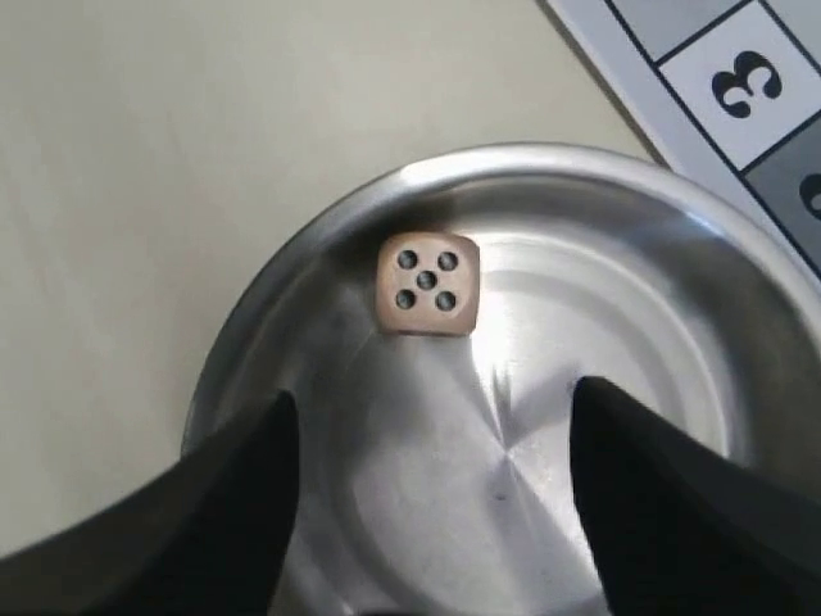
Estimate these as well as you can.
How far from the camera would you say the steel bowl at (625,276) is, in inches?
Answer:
8.2 inches
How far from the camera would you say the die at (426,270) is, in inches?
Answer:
7.2 inches
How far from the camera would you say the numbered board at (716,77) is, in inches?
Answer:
8.5 inches
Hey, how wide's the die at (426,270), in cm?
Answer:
3.0 centimeters
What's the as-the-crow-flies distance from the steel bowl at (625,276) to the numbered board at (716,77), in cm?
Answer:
7.5 centimeters
